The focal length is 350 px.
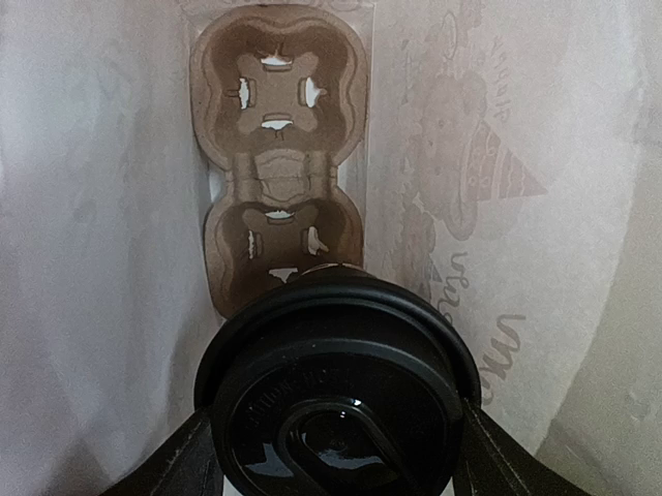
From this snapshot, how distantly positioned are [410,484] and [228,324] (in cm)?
6.8

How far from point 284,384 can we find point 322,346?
0.014 metres

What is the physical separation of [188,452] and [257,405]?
0.022 meters

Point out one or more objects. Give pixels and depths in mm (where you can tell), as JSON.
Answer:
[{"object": "brown cardboard cup carrier", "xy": [278, 155]}, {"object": "takeout coffee", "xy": [336, 382], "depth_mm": 80}]

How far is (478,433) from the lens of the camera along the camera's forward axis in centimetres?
7.6

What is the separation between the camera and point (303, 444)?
0.083 m

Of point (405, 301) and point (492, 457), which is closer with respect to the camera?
point (492, 457)

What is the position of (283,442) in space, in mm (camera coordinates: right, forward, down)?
(-13, 82, 51)

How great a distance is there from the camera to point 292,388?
8.0cm

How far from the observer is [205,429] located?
0.270 ft

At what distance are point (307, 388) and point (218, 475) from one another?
1.85 inches

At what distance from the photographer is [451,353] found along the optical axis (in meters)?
0.092

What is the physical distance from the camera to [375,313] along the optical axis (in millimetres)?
89

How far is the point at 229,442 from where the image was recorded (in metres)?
0.082

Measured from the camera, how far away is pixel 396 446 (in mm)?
81

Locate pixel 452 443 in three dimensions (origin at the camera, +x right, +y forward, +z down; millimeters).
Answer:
(32, 80, 53)

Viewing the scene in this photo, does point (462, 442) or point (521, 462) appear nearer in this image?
point (521, 462)
